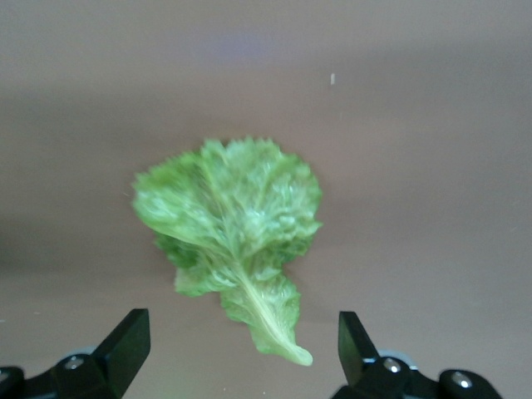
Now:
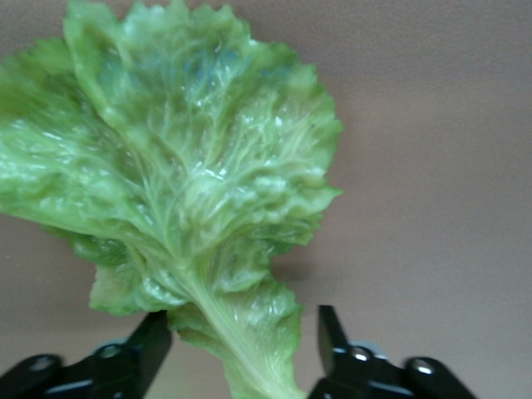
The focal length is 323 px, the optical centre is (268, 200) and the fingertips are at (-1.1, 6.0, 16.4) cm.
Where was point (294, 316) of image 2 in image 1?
[296, 299]
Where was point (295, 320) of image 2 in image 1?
[296, 302]
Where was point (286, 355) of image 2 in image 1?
[291, 324]
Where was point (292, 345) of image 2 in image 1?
[294, 318]
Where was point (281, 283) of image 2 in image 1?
[287, 279]
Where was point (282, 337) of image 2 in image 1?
[288, 312]
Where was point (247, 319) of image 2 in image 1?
[269, 299]
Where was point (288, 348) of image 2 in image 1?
[292, 320]
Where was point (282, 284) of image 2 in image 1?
[288, 280]
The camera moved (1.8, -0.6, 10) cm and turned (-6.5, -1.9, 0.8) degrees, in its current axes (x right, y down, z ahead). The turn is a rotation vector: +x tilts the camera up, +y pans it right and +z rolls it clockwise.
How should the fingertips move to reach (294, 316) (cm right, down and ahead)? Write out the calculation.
Match in image 1: (296, 299)
Lens distortion: small
With the camera's turn undone = (296, 299) rotated by (6.5, 1.9, -0.8) degrees = (307, 260)
Parallax in y = 260 - 316 = -56 px
Pixels from centre = 260 - 200 = 60 px
Depth = (focal length × move down - pixels from centre × move ahead) / parallax = (323 × (-0.6) - 60 × 10) / (-56) = (-193.8 - 600) / (-56) = -793.8 / (-56) = 14.2 cm
Right of the camera = (x - centre x) × depth / focal length = (294 - 268) × 14.2 / 323 = 1.1 cm
Down from the camera = (y - centre y) × depth / focal length = (316 - 200) × 14.2 / 323 = 5.1 cm
From the fingertips = (right, down, depth) - fingertips = (1.1, 5.1, 14.2) - (-1.1, 6.0, 16.4) = (2.2, -0.9, -2.2) cm
Would the fingertips close on that exact spot? maybe
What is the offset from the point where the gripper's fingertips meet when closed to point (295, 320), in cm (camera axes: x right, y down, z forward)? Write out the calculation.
Match in image 1: (296, 302)
Lens distortion: small
With the camera's turn undone = (296, 302) rotated by (6.5, 1.9, -0.8) degrees = (307, 263)
Parallax in y = 263 - 320 = -57 px
Pixels from centre = 263 - 200 = 63 px
Depth = (focal length × move down - pixels from centre × move ahead) / parallax = (323 × (-0.6) - 63 × 10) / (-57) = (-193.8 - 630) / (-57) = -823.8 / (-57) = 14.5 cm
Right of the camera = (x - centre x) × depth / focal length = (295 - 268) × 14.5 / 323 = 1.2 cm
Down from the camera = (y - centre y) × depth / focal length = (320 - 200) × 14.5 / 323 = 5.4 cm
From the fingertips = (right, down, depth) - fingertips = (1.2, 5.4, 14.5) - (-1.1, 6.0, 16.4) = (2.3, -0.6, -1.9) cm
Would the fingertips close on that exact spot? maybe
